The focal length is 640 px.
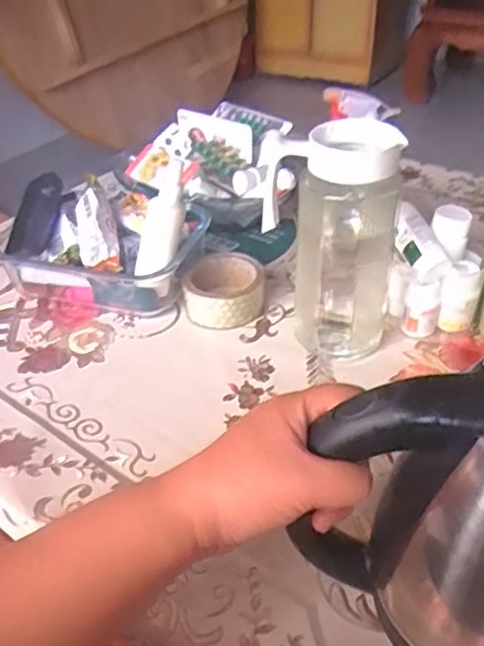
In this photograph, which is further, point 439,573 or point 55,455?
point 55,455

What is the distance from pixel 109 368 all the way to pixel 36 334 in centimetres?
10.7

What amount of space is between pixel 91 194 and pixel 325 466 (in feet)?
1.479

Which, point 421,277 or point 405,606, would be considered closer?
point 405,606

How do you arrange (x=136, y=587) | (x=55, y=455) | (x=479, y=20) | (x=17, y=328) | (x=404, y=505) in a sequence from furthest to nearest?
(x=479, y=20)
(x=17, y=328)
(x=55, y=455)
(x=404, y=505)
(x=136, y=587)

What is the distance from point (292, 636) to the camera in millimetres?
398

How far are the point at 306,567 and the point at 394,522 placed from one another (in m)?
0.103

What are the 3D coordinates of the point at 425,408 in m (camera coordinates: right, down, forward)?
(0.090, 0.043, 0.315)

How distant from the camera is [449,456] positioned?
313 millimetres

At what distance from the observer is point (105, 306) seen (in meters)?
0.692

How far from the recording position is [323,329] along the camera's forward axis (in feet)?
2.106

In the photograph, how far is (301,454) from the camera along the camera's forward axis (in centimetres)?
32.0

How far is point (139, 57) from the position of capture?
2.193 meters

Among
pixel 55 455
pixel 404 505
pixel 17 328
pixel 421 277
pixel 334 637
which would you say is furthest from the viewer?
pixel 17 328

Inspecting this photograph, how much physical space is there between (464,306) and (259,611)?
353 mm

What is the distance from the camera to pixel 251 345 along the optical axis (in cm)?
64.2

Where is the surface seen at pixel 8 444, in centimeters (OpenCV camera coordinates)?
(-20.0, 10.4, 53.9)

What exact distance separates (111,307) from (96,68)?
1.604m

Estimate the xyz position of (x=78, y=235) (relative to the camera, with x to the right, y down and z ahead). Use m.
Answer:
(-0.175, -0.093, 0.684)

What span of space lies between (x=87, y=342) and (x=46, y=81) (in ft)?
5.180

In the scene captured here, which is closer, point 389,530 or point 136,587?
point 136,587

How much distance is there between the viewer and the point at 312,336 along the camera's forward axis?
2.117ft

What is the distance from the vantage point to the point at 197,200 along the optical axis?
75.0 cm
